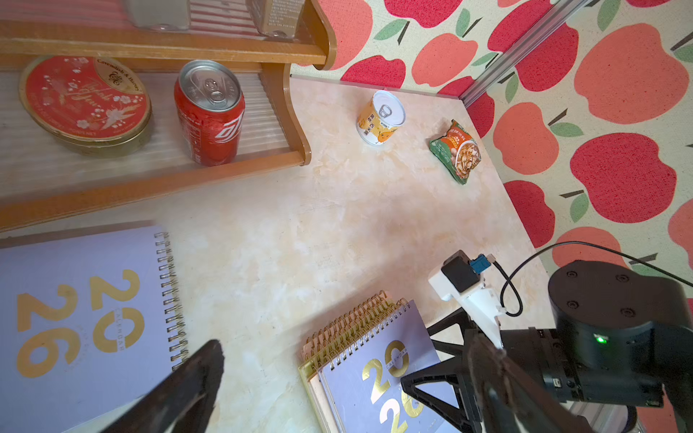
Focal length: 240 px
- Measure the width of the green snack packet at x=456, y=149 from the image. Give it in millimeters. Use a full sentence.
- For the green snack packet at x=456, y=149, the width is 105 millimeters.
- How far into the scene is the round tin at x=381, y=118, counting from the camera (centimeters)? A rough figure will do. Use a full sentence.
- In this image, the depth of the round tin at x=381, y=118 is roughly 43 centimeters.
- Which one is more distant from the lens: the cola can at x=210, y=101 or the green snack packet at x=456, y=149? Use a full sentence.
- Out of the cola can at x=210, y=101 and the green snack packet at x=456, y=149, the one further from the camera is the green snack packet.
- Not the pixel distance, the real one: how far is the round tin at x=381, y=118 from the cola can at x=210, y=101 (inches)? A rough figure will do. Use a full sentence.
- The distance separating the round tin at x=381, y=118 and the cola can at x=210, y=101 is roughly 11 inches.
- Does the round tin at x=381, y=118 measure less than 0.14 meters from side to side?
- yes
